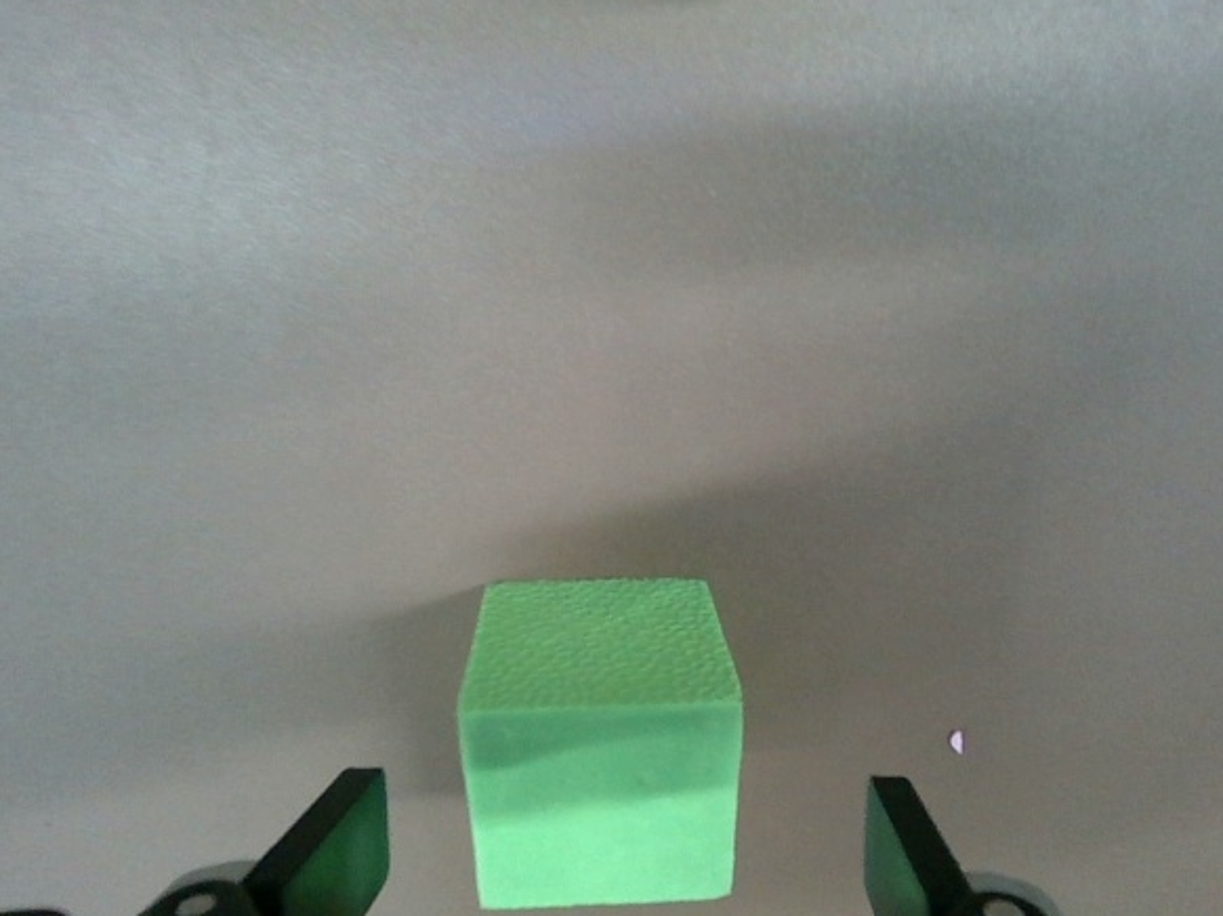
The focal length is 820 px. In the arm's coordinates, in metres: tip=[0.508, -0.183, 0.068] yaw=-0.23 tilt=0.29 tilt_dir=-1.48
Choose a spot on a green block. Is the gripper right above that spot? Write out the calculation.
Green block: at (599, 700)
Where the gripper would land: (625, 769)
Offset right in the image ≈ -0.005 m
Offset up in the image ≈ 0.016 m
Image right, in the arm's axes = (cos(yaw), sin(yaw)) = (cos(-0.23), sin(-0.23)) = (0.974, -0.228)
Image up, in the arm's axes = (-sin(yaw), cos(yaw)) = (0.228, 0.974)
Move = offset right · image right + offset up · image up = -0.005 · (0.974, -0.228) + 0.016 · (0.228, 0.974) = (-0.001, 0.017) m
New position = tip + move = (0.508, -0.183) + (-0.001, 0.017) = (0.507, -0.166) m
Distance to move = √((-0.001)² + 0.017²) = 0.017 m
Lined up (within 0.02 m)? 0.017 < 0.02, so yes
